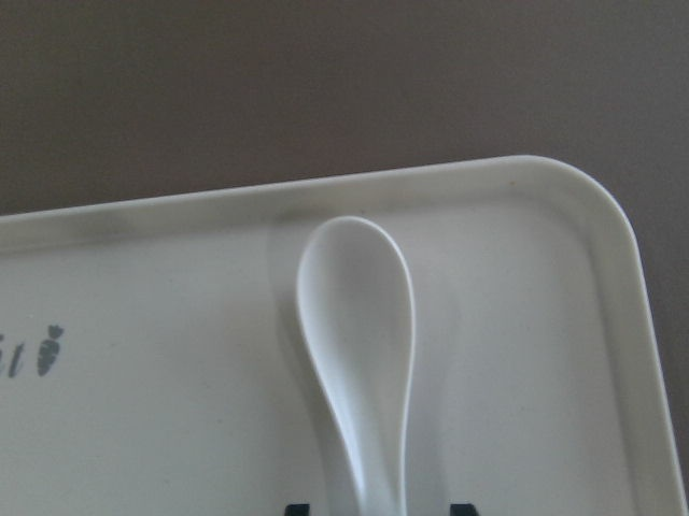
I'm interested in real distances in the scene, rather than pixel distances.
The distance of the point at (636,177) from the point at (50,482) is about 22.3 centimetres.
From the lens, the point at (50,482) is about 16.5 centimetres away.
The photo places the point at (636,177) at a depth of 17.2 centimetres.
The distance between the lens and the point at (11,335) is 17.2 centimetres.
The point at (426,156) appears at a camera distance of 17.6 centimetres.
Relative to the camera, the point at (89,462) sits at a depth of 16.5 centimetres.
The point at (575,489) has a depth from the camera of 15.7 centimetres.
